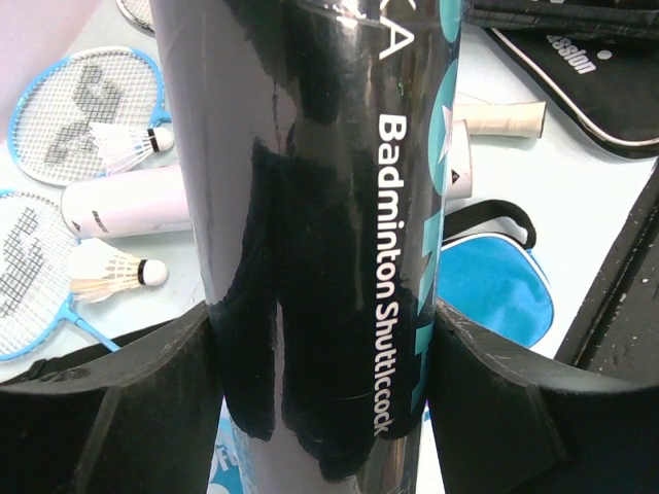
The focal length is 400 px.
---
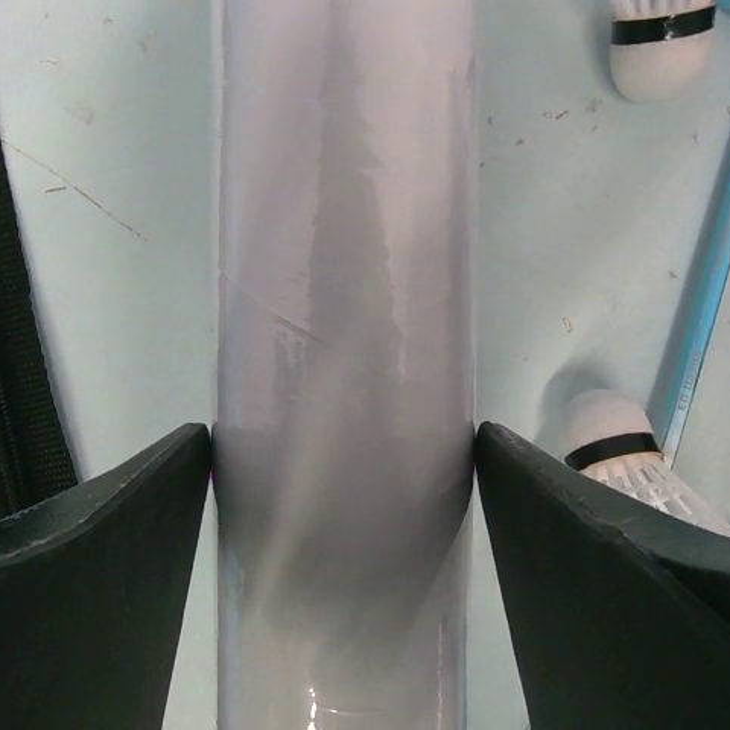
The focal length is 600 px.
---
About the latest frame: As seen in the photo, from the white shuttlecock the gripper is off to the left.
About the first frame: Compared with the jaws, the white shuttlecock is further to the left in the image.
